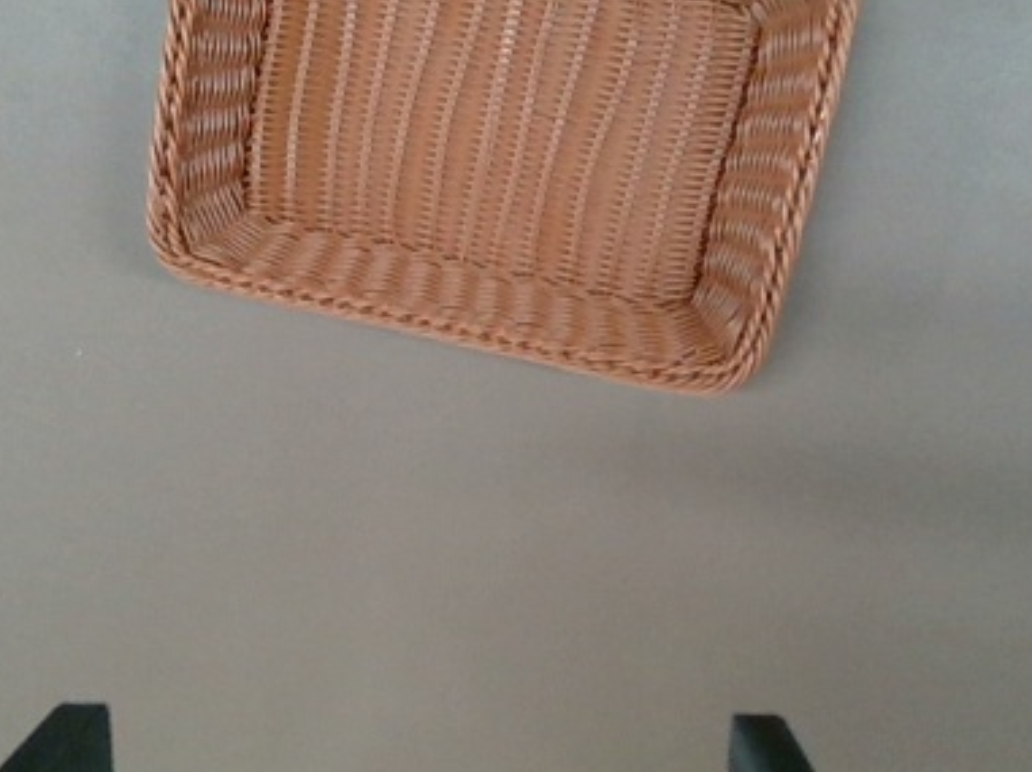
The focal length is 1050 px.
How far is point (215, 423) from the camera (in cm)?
65.6
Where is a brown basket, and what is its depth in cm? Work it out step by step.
Position in the image: (499, 104)
Edges: (170, 28), (814, 175)
Apparent span = sqrt((814 - 170)^2 + (175 - 28)^2) = 661 px
Actual span: about 34.2 cm
Depth = focal length * actual span / apparent span = 1050 * 34.2 / 661 = 54.3 cm
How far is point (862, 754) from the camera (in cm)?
69.1
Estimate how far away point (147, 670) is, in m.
0.697
